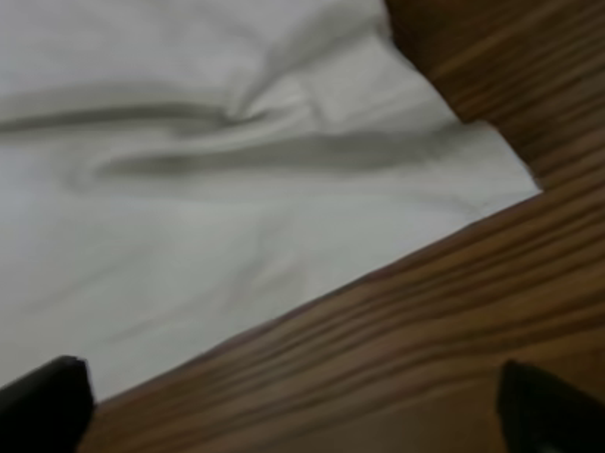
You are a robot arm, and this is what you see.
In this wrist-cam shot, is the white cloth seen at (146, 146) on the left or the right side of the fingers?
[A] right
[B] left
[B] left

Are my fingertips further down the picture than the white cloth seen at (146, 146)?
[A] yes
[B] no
[A] yes

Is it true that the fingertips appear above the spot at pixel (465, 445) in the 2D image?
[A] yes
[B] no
[A] yes

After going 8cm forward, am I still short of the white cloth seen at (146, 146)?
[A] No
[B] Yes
[B] Yes

